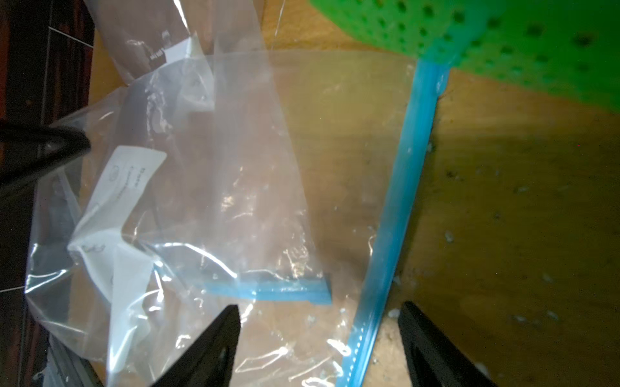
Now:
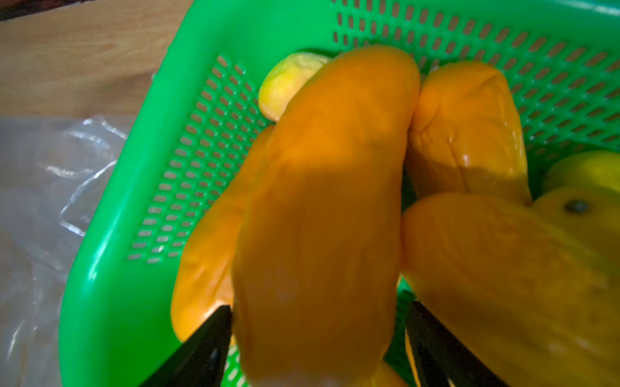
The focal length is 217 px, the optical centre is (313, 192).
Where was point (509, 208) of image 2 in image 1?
out of view
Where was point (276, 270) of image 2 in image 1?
out of view
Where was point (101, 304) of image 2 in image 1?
out of view
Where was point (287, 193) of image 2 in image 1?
out of view
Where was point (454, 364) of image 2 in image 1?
on the gripper
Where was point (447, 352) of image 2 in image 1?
on the gripper
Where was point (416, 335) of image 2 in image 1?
on the gripper
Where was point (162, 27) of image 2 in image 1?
out of view
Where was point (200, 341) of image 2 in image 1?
on the gripper
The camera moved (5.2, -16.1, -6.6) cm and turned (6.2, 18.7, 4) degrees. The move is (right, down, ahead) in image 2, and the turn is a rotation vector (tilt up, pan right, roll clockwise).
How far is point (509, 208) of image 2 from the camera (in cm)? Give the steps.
In image 1: out of view, so can't triangulate
Estimated depth ≈ 9.0 cm
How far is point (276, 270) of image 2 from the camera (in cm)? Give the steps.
In image 1: out of view, so can't triangulate
Estimated depth ≈ 8.0 cm
